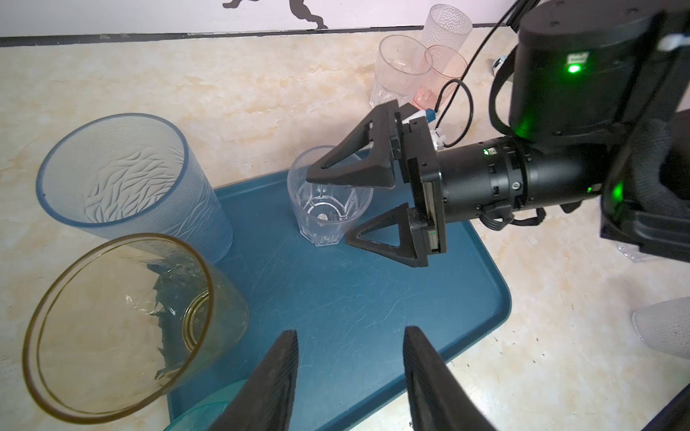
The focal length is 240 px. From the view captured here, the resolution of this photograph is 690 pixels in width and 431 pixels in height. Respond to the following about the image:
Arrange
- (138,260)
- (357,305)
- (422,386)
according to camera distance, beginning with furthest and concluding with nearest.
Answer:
1. (357,305)
2. (138,260)
3. (422,386)

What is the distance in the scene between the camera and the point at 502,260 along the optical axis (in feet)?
1.135

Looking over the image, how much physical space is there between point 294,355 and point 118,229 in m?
0.133

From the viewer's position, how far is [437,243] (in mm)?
209

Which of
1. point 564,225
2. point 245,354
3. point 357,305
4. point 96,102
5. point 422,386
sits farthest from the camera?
point 564,225

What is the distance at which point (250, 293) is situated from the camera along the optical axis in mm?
270

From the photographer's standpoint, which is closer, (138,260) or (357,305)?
(138,260)

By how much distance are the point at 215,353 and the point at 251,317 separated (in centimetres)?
10.2

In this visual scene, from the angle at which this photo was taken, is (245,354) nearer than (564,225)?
Yes

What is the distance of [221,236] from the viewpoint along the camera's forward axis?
0.251 meters

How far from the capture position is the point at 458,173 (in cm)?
17.9

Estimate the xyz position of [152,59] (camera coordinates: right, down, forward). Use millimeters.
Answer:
(-300, -227, 375)

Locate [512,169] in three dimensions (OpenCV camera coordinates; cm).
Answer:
(11.8, -3.0, 16.9)

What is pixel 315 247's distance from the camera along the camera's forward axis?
30.1cm

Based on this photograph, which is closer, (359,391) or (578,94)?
(578,94)

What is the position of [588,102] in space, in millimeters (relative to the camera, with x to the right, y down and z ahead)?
(130, -56, 125)

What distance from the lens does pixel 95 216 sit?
179 millimetres

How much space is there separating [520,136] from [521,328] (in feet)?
0.833

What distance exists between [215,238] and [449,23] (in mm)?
478

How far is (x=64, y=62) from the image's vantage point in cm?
34.6

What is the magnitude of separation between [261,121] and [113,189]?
21.0cm

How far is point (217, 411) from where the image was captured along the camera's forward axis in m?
0.179

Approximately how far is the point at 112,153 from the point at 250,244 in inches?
5.66
